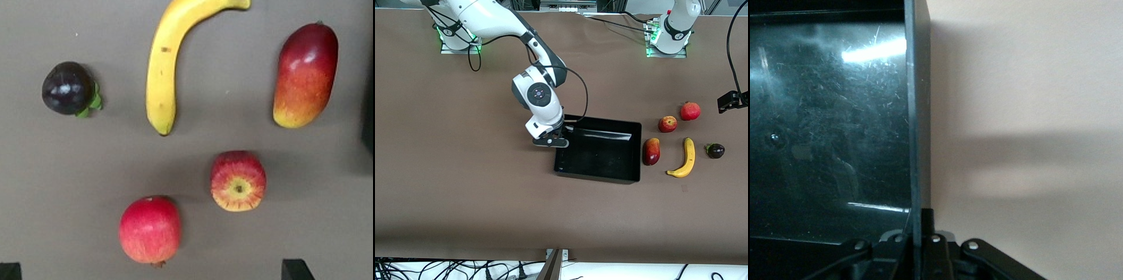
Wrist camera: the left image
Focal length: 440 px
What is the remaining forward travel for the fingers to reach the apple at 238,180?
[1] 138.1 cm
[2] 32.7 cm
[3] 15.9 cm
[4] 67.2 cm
2
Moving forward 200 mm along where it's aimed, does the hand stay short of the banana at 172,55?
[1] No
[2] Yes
2
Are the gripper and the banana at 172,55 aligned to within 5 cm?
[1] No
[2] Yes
1
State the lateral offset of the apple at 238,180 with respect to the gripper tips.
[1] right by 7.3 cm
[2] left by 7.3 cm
1
